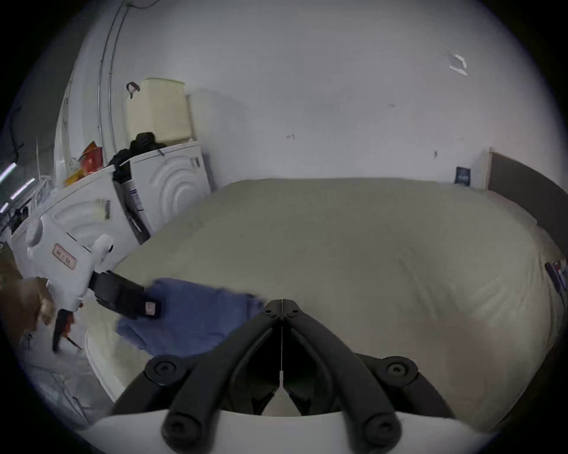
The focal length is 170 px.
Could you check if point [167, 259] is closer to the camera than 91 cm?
yes
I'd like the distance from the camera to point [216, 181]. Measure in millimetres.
1189 mm
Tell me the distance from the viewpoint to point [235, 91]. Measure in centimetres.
82.4 cm
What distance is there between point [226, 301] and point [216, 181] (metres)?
1.145 m
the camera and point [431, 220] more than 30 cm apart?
yes
